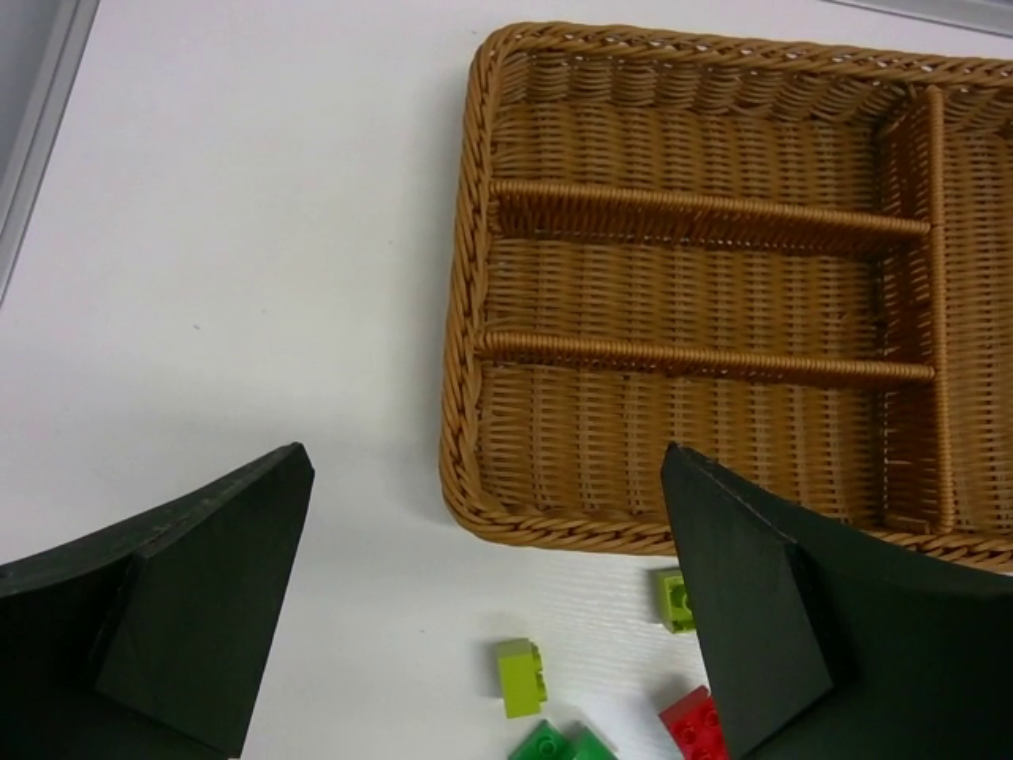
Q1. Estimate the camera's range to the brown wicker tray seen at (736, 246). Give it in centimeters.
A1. It's roughly 39.1cm from the lens.

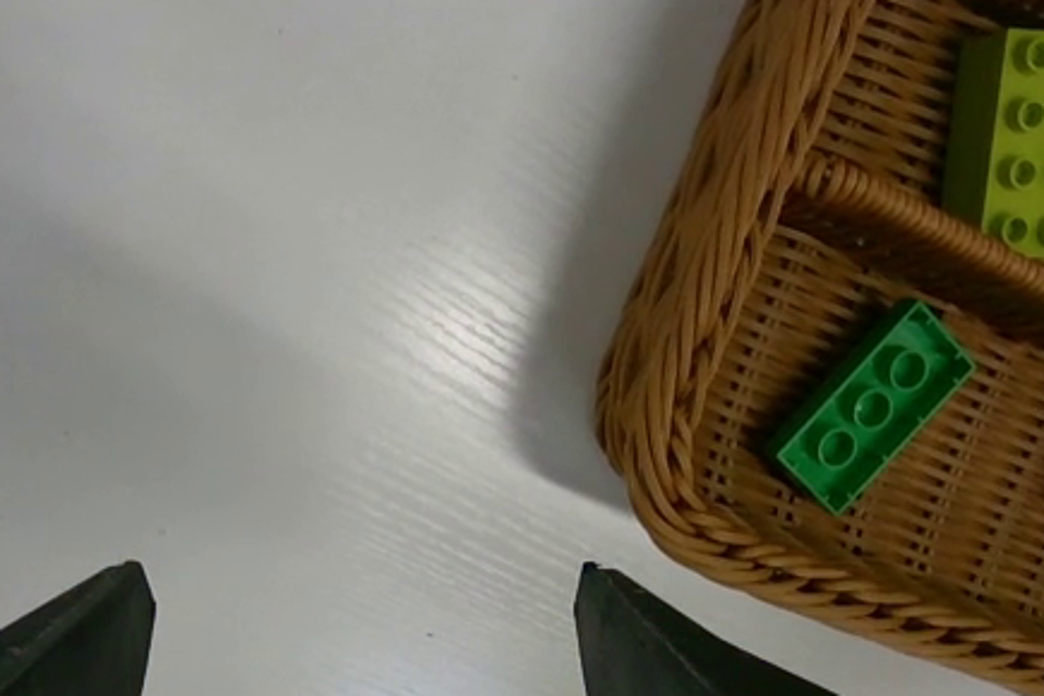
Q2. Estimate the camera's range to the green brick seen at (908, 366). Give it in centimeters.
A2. It's roughly 29.1cm from the lens.

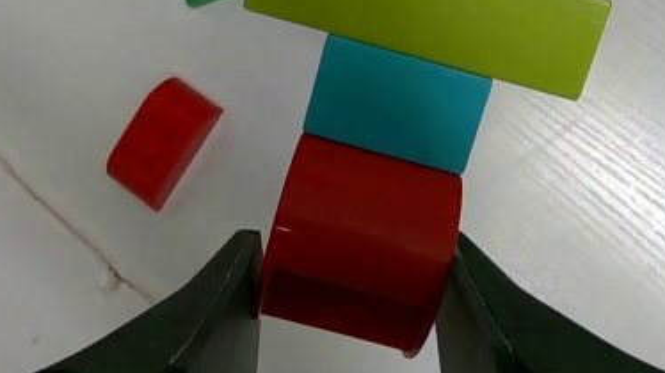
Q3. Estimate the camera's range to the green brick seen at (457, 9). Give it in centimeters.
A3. It's roughly 12.4cm from the lens.

